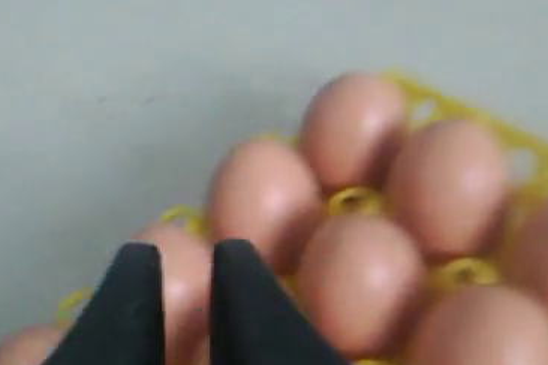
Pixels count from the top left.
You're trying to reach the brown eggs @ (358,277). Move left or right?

I'm going with right.

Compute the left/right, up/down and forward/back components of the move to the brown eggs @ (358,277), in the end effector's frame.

You'd move 2.3 in right, 2.5 in down and 3.8 in forward.

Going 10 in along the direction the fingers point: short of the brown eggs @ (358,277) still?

No.

